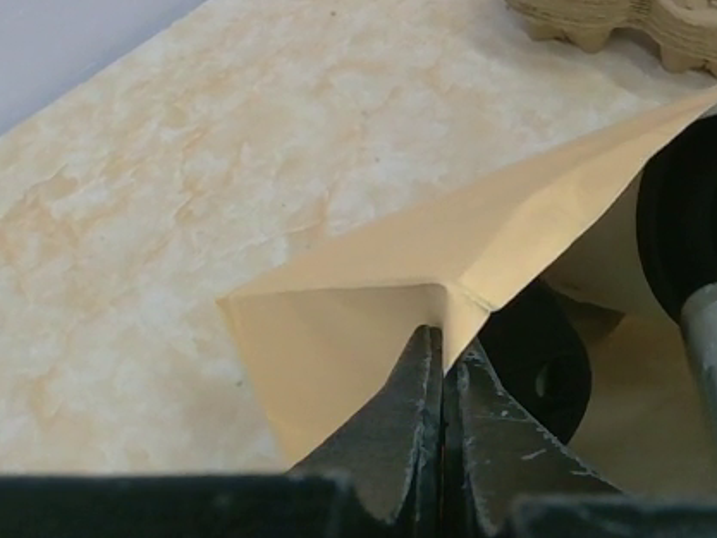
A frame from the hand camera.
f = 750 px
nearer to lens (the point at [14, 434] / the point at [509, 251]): point at [509, 251]
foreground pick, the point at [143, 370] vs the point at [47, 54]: point at [143, 370]
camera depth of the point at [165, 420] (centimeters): 45.7
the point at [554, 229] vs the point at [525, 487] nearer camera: point at [525, 487]
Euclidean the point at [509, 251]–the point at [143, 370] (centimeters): 38.1
